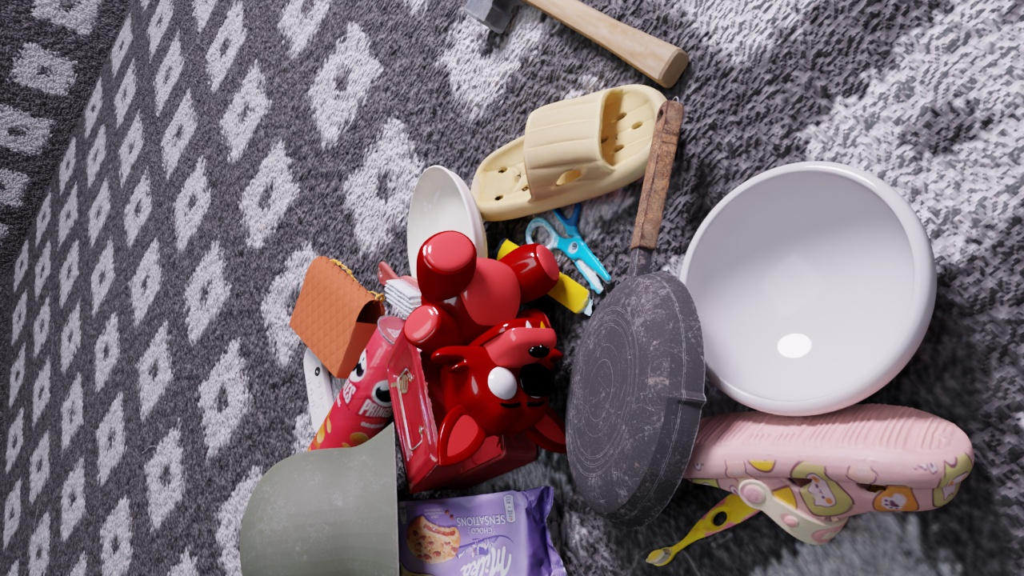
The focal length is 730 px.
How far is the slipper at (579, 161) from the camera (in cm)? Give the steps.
Opposite edges: (473, 177), (653, 129)
Physical span across the line of sight ≈ 18.5 cm
Apparent span = √((653 - 473)² + (177 - 129)²) = 186 px
Distance from the camera = focal length · physical span / apparent span = 730 · 18.5 / 186 = 72.6 cm
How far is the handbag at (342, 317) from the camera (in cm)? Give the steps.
Opposite edges: (350, 269), (307, 346)
Physical span across the line of sight ≈ 11.7 cm
Apparent span = √((350 - 307)² + (346 - 269)²) = 88 px
Distance from the camera = focal length · physical span / apparent span = 730 · 11.7 / 88 = 97.1 cm
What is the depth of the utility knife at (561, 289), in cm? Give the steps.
Opposite edges: (498, 246), (592, 308)
Physical span across the line of sight ≈ 11.5 cm
Apparent span = √((592 - 498)² + (308 - 246)²) = 113 px
Distance from the camera = focal length · physical span / apparent span = 730 · 11.5 / 113 = 74.3 cm
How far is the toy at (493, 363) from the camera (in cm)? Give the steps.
Opposite edges: (455, 230), (455, 464)
Physical span across the line of sight ≈ 21.2 cm
Apparent span = 464 - 230 = 234 px
Distance from the camera = focal length · physical span / apparent span = 730 · 21.2 / 234 = 66.1 cm
